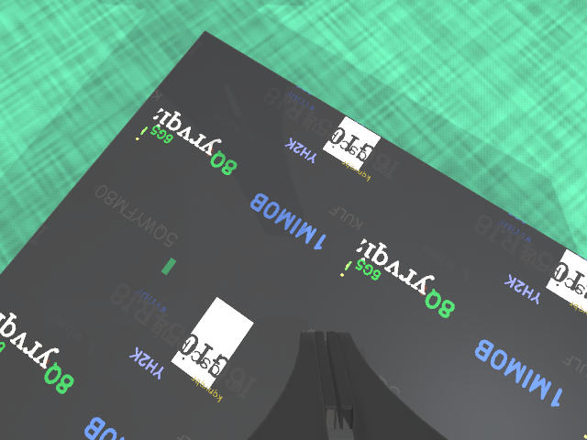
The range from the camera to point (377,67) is 20 cm.
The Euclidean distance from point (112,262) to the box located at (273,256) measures 5 cm.
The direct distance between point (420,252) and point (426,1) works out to 13 cm.
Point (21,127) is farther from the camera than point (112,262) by 5 cm.
